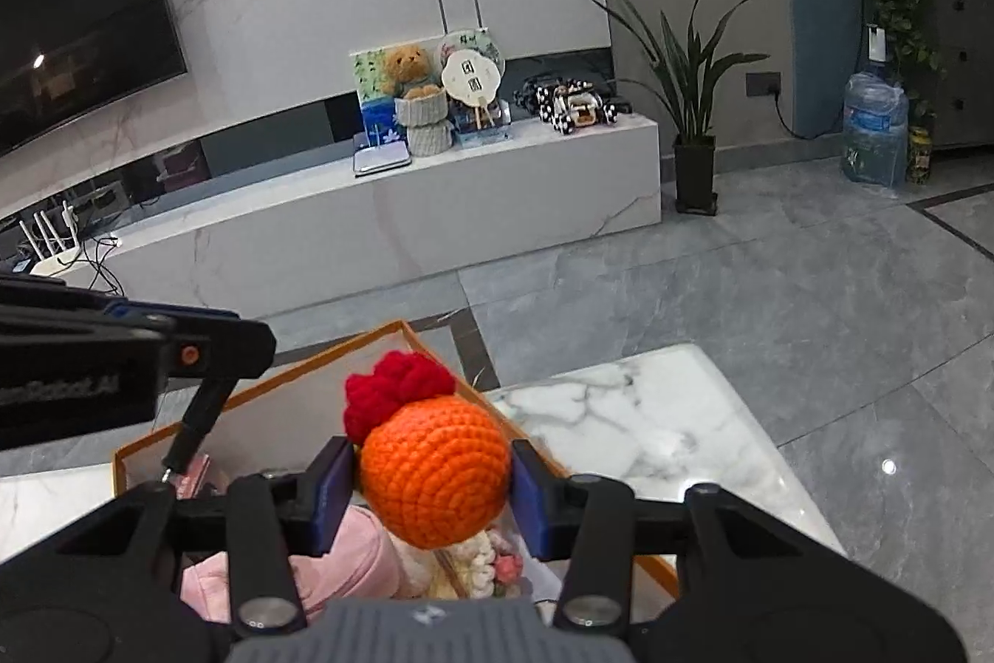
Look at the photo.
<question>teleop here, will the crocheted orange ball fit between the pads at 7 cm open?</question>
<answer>yes</answer>
